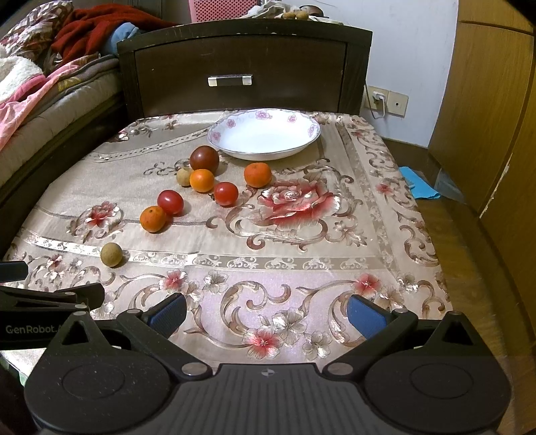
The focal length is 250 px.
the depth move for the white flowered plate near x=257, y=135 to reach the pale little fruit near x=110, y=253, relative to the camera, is closer
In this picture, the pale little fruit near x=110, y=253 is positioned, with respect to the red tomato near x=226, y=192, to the left.
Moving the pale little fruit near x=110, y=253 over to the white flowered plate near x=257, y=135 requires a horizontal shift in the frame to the right.
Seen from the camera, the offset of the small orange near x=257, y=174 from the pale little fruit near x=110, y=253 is 149 millimetres right, 93 millimetres up and 78 millimetres forward.
